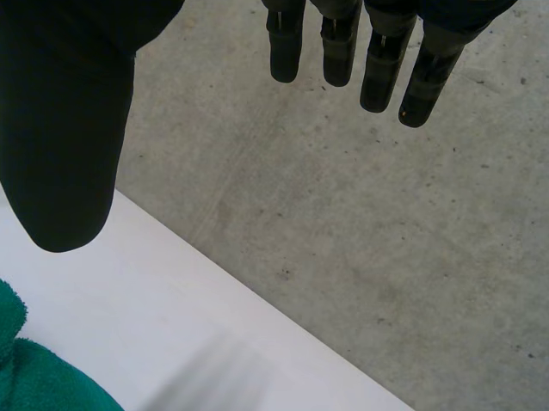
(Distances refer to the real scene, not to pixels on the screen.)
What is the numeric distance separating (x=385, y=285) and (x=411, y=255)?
0.074 metres

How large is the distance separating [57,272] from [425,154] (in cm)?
61.6

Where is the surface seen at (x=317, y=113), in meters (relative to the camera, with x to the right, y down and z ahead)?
(0.085, -0.181, 0.662)

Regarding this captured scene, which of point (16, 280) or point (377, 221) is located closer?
point (16, 280)

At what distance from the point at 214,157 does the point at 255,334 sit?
0.369 m

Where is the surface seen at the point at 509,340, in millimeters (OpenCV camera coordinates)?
(415, 239, 597)

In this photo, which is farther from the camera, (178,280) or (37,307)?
(178,280)

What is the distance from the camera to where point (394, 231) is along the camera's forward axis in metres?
0.638

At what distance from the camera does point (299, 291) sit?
2.275ft

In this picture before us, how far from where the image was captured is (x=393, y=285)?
2.113ft

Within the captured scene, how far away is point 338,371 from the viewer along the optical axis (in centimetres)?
62.2

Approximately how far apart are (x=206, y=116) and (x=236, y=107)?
7.1 centimetres

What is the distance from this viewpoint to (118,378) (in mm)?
353

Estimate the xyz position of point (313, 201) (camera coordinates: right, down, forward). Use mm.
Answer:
(78, -8, 675)

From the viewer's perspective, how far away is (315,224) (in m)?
0.677

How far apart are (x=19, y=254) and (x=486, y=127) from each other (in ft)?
2.443

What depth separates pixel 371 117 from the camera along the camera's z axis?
2.089ft

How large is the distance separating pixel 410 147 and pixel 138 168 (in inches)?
23.05

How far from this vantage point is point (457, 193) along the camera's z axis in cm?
60.5

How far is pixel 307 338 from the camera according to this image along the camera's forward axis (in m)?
0.666
